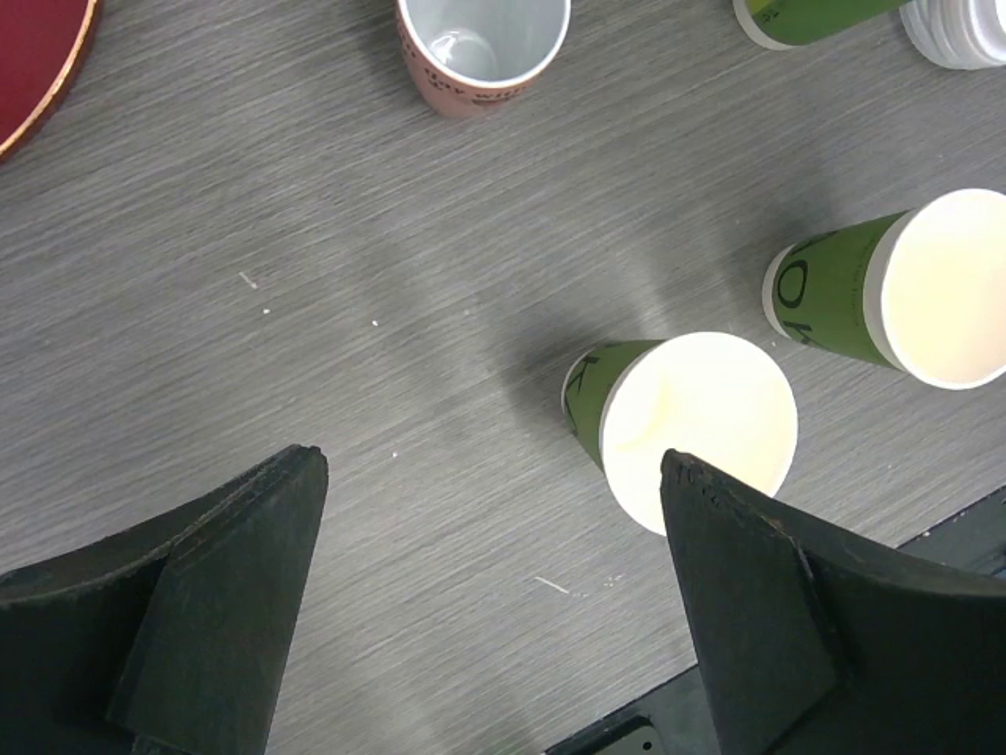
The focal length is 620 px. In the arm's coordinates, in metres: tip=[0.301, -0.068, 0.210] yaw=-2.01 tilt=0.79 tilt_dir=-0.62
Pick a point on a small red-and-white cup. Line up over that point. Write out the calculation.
Small red-and-white cup: at (481, 46)
Where the gripper would land: (429, 376)
Error right in the picture: about 0.027 m
Error up in the picture: about 0.172 m
Picture right, in the arm's axes = (cos(yaw), sin(yaw)) = (cos(-2.01), sin(-2.01)) = (-0.425, -0.905)
Picture up, in the arm's axes = (-sin(yaw), cos(yaw)) = (0.905, -0.425)
Move = error right * picture right + error up * picture up = 0.027 * (-0.425, -0.905) + 0.172 * (0.905, -0.425) = (0.144, -0.098) m
New position = tip + move = (0.301, -0.068) + (0.144, -0.098) = (0.445, -0.166) m
Length of the move = sqrt(0.144^2 + (-0.098)^2) = 0.174 m
Lined up already (within 0.02 m)? 0.174 >= 0.02, so no
